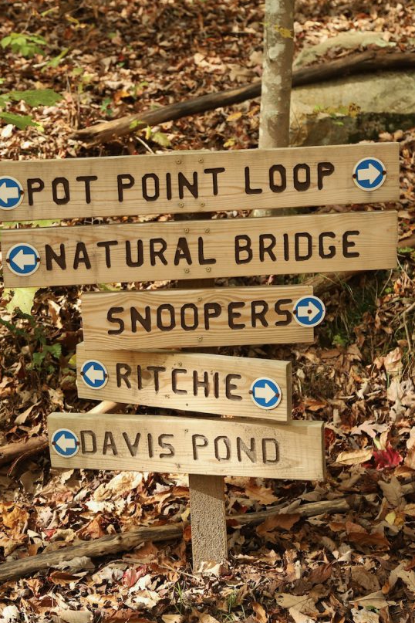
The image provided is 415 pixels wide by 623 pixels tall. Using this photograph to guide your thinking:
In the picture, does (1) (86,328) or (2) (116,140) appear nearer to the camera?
(1) (86,328)

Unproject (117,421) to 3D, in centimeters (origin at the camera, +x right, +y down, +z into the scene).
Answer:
(-43, 53, 328)

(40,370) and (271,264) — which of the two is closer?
(271,264)

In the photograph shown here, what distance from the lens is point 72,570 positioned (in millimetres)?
3565

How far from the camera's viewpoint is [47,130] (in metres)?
5.87

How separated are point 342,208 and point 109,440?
2.93 metres

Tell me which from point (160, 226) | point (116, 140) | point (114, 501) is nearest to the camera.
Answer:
point (160, 226)

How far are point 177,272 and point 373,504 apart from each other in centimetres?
182

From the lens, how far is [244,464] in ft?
10.6

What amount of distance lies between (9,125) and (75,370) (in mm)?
2562

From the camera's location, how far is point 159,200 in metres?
2.93

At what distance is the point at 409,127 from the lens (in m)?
6.10

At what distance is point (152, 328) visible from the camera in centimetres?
311

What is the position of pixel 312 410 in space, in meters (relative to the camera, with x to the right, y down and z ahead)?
(0.68, 0.64, 4.44)

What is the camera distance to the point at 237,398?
314 centimetres

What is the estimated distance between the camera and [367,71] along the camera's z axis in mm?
6388

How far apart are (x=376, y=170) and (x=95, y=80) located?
4464 mm

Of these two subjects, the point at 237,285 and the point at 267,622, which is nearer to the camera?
the point at 267,622

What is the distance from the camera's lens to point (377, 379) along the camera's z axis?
4518 millimetres

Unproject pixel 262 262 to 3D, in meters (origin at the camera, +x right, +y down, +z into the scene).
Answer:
(0.24, -0.21, 2.99)

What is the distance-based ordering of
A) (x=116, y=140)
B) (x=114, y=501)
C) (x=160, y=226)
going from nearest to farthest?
1. (x=160, y=226)
2. (x=114, y=501)
3. (x=116, y=140)

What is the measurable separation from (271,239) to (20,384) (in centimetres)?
239

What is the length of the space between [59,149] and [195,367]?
3182 mm
